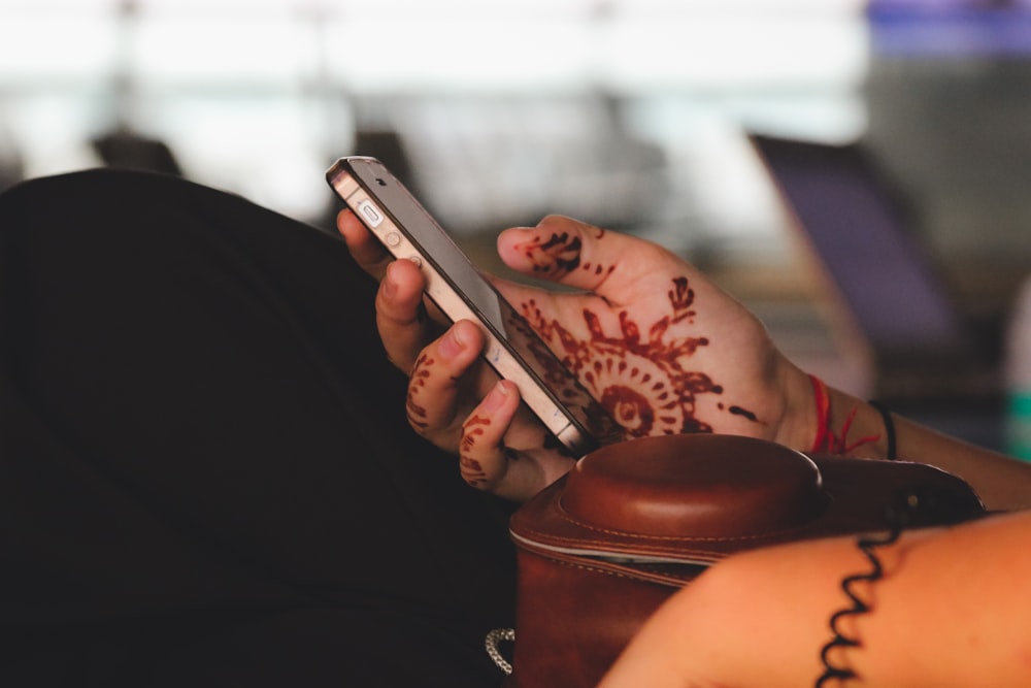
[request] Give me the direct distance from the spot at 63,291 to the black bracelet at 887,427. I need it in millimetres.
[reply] approx. 318 mm
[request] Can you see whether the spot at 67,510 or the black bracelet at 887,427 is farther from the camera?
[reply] the black bracelet at 887,427
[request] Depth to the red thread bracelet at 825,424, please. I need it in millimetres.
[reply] approx. 629 mm
